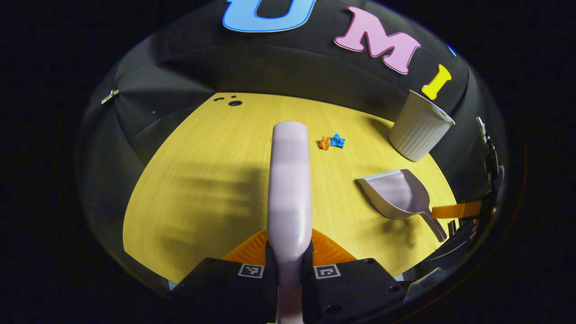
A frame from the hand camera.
- the yellow desktop near (203, 180) depth beyond the lilac broom near (290, 180) (cm): 13.8
- distance point (215, 118) to the dustpan near (396, 193) (cm): 60.4
- the dustpan near (396, 193) z-depth (cm): 29.5
- closest to lens, point (215, 118) or point (255, 176): point (255, 176)
- point (383, 89) depth value (cm): 44.0
- camera distance point (220, 113) minus point (289, 266) (cm): 35.0
